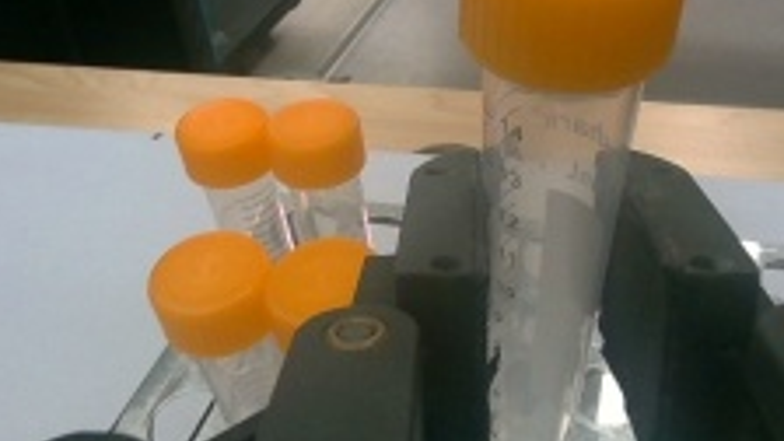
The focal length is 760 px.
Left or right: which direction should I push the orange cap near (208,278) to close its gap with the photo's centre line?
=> Right
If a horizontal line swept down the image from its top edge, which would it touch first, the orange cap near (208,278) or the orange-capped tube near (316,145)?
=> The orange-capped tube
